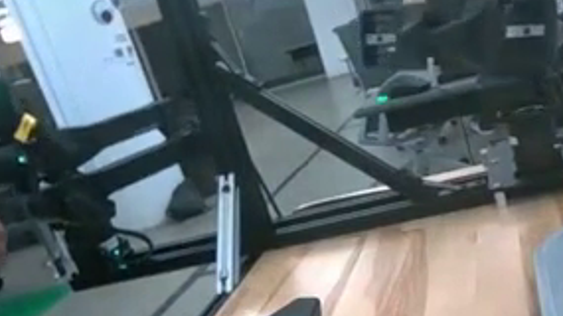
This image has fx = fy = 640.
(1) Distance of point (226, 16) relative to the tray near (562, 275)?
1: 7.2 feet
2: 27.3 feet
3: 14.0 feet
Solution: 3
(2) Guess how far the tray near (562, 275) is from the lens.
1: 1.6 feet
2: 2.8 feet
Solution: 1
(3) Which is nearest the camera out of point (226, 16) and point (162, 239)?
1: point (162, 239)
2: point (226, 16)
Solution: 1
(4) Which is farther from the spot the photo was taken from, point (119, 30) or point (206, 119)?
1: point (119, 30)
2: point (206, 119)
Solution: 1
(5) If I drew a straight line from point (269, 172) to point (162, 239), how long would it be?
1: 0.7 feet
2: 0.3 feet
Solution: 1
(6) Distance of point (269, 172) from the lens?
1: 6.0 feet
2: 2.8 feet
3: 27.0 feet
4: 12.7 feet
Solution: 2
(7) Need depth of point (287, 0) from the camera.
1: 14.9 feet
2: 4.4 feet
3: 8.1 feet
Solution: 1
